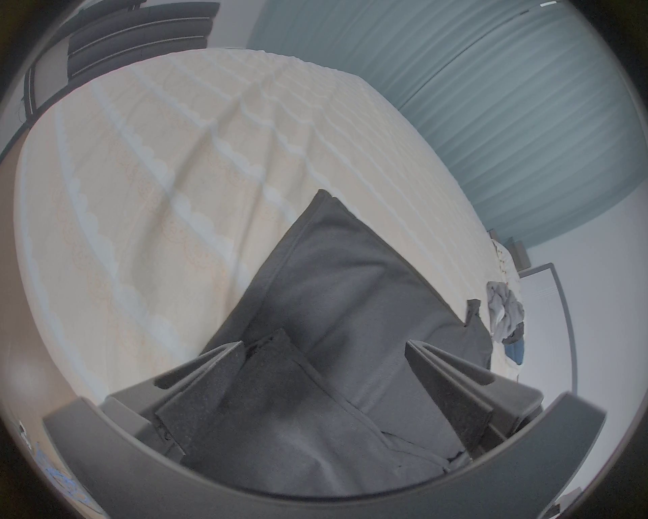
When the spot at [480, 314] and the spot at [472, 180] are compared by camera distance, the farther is the spot at [472, 180].
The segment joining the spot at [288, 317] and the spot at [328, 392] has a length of 71mm.
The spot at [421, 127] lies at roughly 1067mm from the camera.
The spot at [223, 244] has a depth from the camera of 127mm.
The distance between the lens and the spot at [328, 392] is 121mm.
